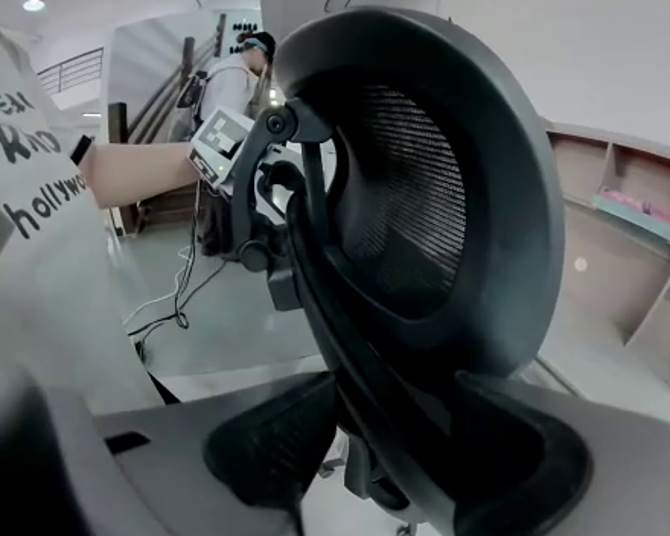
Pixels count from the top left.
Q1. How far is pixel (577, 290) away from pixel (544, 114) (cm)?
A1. Approximately 70.9 cm

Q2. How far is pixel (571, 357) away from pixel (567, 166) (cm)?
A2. Approximately 66.9 cm

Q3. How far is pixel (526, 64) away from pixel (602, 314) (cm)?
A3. Approximately 107.1 cm

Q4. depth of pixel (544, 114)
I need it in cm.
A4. Approximately 54.5 cm

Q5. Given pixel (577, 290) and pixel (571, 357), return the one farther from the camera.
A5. Pixel (577, 290)

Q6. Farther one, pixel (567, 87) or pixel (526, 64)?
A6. Pixel (526, 64)

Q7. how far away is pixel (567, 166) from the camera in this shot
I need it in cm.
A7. Approximately 50.2 cm

